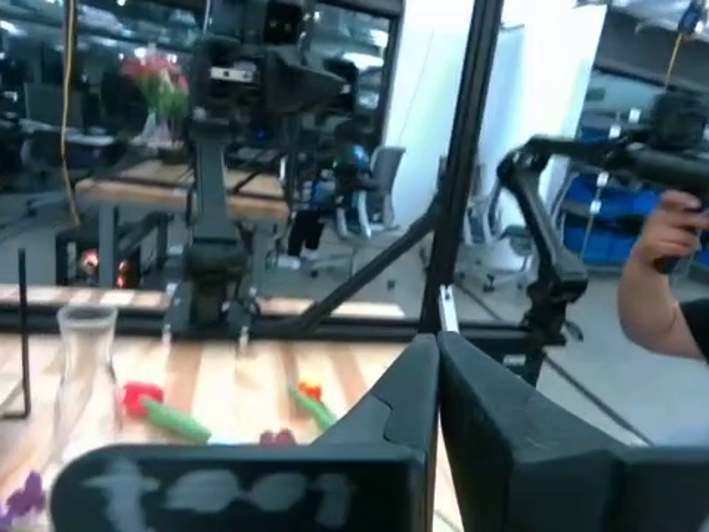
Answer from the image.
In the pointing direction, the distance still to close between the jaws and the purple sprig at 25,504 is 18.9 centimetres.
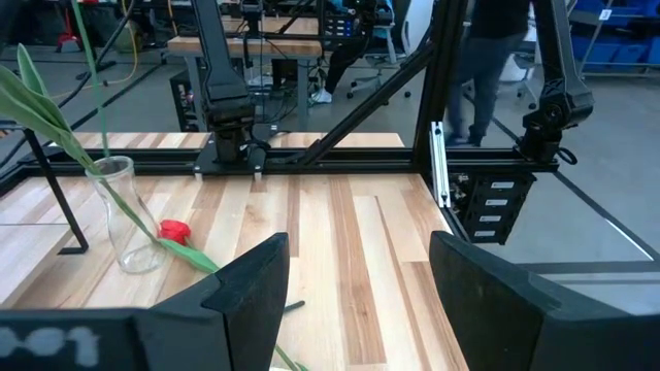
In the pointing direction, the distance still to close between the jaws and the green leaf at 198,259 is 26.7 centimetres.
